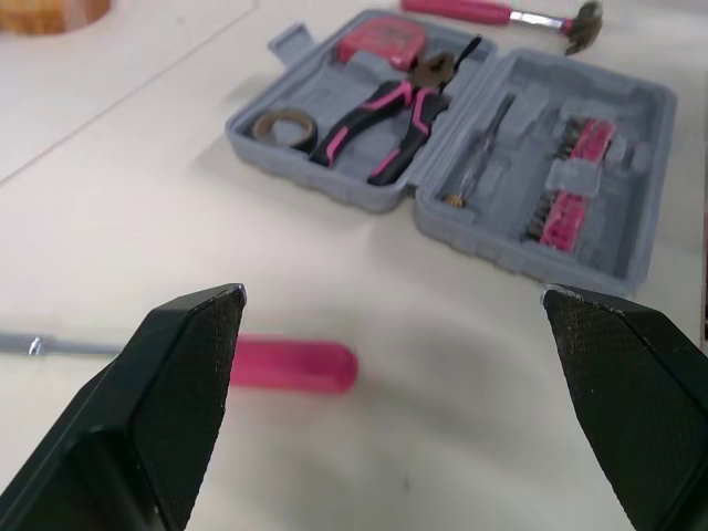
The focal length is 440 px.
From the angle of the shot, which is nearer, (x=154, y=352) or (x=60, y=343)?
(x=154, y=352)

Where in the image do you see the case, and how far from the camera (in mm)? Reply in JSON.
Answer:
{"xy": [647, 123], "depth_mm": 298}

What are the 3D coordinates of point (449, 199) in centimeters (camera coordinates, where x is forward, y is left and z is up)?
(24.5, -5.2, 3.5)

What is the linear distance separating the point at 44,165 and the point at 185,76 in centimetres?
12.1

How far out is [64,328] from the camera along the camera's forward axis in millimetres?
204

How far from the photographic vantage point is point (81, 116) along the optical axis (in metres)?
0.305

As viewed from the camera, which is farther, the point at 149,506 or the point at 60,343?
the point at 60,343

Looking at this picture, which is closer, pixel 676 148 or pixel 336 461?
pixel 336 461

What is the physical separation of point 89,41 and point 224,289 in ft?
1.272

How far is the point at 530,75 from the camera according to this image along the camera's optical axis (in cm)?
32.7

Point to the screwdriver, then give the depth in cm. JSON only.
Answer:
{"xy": [290, 365], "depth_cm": 18.3}

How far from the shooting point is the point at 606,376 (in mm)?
79

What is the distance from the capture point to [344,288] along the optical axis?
0.222 metres

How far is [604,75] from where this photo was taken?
0.319 metres

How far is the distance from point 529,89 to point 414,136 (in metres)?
0.105

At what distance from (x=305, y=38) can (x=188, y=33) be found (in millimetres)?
125

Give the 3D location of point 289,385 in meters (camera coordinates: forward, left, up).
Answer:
(0.185, 0.028, -0.051)

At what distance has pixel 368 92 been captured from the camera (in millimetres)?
309

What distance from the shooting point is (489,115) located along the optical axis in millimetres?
290
